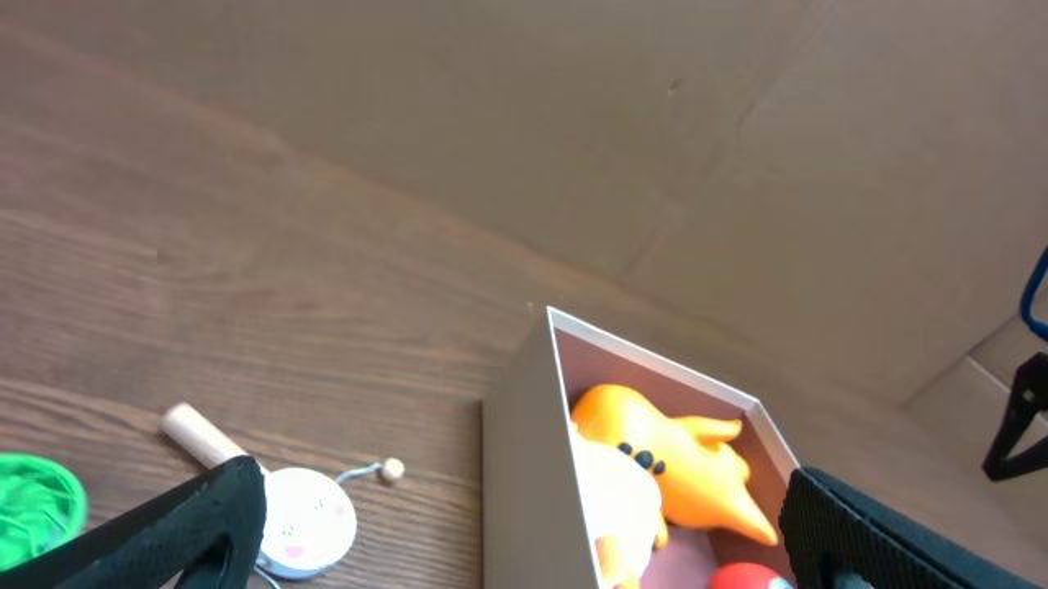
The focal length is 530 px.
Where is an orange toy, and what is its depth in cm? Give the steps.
Position in the image: (672, 467)
Edges: (663, 514), (692, 415)
Apparent span = √((692 − 663)² + (514 − 415)²) = 103 px
True span ≈ 7.0 cm
Distance = focal length × true span ÷ apparent span = 530 × 7.0 ÷ 103 = 36.0 cm
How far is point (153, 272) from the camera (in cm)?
31.8
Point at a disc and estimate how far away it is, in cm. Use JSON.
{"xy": [33, 498], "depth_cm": 18.2}
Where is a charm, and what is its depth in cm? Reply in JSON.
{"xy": [308, 522], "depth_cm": 23.8}
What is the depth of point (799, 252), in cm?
73.7
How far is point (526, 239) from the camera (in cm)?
66.0
